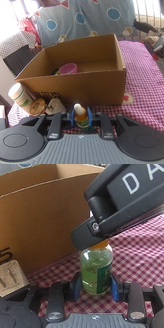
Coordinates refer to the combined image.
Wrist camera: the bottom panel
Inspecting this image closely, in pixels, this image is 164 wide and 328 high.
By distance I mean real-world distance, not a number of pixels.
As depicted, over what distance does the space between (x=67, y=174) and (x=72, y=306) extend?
26.5cm

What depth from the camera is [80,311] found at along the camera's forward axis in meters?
0.139

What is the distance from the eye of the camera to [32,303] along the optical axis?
7.6cm

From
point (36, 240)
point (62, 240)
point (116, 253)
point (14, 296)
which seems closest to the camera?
point (14, 296)

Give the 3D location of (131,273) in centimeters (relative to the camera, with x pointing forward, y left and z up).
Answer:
(17.4, -6.5, -3.7)

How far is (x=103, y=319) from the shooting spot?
61 mm

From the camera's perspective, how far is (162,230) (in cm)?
24.8

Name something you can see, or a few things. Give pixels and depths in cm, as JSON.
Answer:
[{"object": "checked cloth", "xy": [151, 254], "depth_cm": 19.8}]

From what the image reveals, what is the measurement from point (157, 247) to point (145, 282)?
8.0 cm

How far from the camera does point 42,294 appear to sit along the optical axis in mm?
96

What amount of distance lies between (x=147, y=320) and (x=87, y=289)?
8.9 centimetres

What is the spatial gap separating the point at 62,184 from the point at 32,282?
0.411 ft

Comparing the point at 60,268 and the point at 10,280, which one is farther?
the point at 60,268

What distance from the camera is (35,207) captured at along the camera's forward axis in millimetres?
132

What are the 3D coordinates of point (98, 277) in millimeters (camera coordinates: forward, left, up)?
(122, -15, -28)

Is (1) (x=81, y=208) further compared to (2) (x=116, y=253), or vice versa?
(2) (x=116, y=253)

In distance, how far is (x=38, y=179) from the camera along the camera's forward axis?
11.50 inches

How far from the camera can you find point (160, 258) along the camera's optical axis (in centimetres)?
19.0
